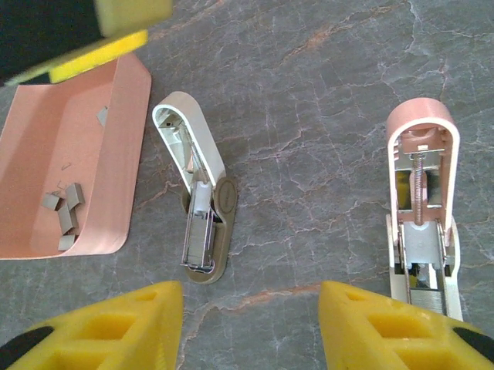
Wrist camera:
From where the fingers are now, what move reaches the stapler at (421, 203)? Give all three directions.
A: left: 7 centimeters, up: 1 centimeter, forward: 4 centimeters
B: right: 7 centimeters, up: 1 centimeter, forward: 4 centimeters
B
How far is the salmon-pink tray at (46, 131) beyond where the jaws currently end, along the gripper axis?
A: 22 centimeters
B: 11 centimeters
A
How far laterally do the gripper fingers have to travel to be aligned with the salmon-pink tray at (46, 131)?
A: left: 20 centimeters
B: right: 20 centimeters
A
